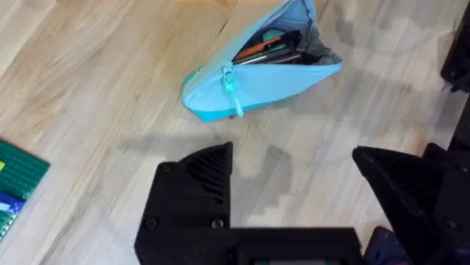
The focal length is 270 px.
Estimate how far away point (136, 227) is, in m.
0.380
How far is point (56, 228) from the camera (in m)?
0.363
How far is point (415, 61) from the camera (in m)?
0.498
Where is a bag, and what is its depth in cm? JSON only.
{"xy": [228, 89], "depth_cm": 34.6}
